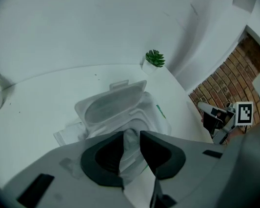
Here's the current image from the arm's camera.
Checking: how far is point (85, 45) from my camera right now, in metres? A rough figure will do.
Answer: 0.12 metres
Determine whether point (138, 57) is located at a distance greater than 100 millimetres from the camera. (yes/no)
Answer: yes
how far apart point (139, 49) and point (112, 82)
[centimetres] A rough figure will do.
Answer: 15 centimetres
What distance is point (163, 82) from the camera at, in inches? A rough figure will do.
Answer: 10 inches
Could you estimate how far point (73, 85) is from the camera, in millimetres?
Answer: 143 millimetres
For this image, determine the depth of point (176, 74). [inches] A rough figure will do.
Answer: 20 inches
